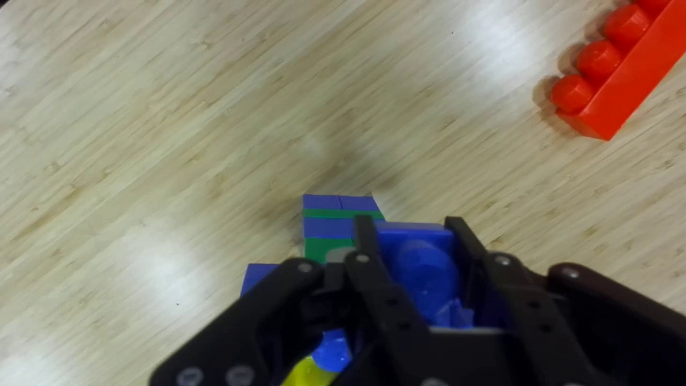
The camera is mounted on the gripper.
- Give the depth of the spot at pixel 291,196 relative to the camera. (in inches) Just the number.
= 13.7
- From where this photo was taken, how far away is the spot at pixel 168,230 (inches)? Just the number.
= 13.6
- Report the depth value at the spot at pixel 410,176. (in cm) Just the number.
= 35.2
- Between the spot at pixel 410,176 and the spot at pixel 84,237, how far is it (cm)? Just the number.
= 28.9
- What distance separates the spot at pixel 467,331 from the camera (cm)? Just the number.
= 9.7
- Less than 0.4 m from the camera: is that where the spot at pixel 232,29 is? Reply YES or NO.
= YES
